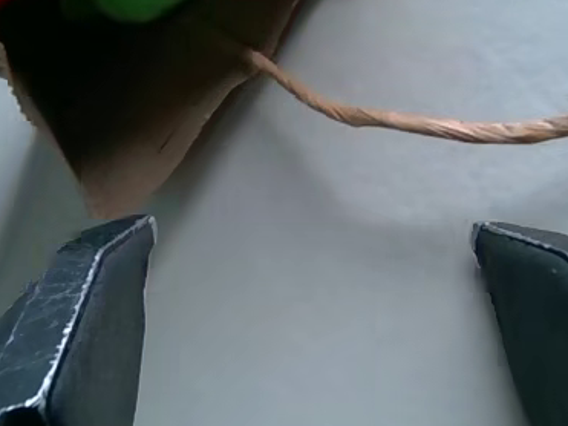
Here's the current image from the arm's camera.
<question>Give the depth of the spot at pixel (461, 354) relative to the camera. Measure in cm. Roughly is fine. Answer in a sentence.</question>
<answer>It's about 10 centimeters away.</answer>
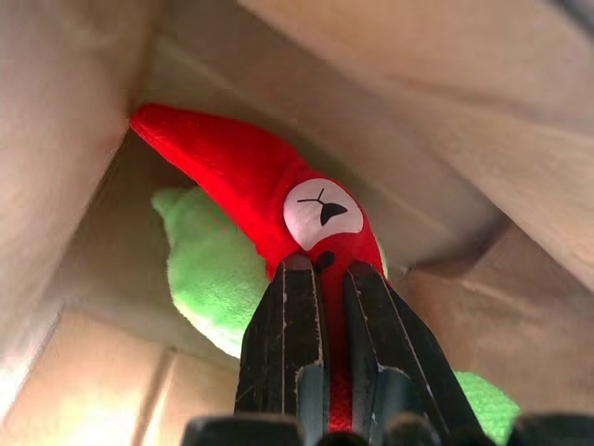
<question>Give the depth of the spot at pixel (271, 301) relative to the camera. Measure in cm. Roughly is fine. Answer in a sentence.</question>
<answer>It's about 7 centimeters away.</answer>
